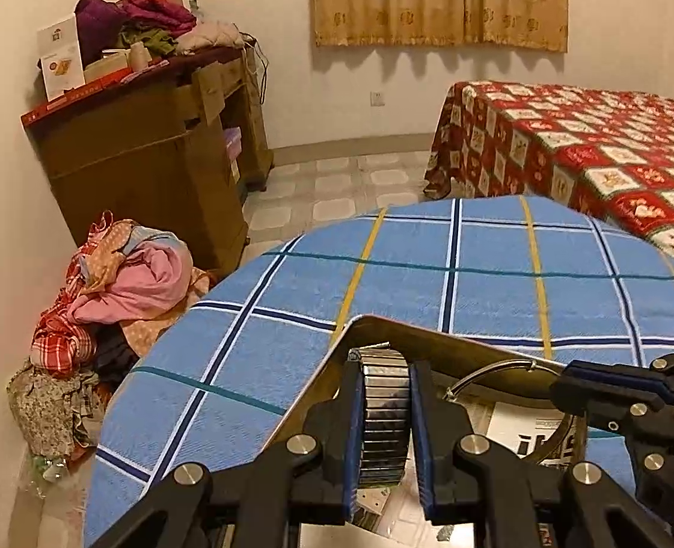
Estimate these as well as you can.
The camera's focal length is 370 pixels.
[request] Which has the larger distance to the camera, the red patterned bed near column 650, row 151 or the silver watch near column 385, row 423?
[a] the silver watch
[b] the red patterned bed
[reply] [b]
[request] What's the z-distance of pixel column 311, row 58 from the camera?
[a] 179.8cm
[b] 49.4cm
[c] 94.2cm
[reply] [a]
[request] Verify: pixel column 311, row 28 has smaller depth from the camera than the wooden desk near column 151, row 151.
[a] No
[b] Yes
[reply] [a]
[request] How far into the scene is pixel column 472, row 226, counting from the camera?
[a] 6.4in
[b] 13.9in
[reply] [b]
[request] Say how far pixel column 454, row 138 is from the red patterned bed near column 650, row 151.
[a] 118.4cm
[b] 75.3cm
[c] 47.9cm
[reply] [b]
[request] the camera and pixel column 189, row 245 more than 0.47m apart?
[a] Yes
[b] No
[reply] [a]
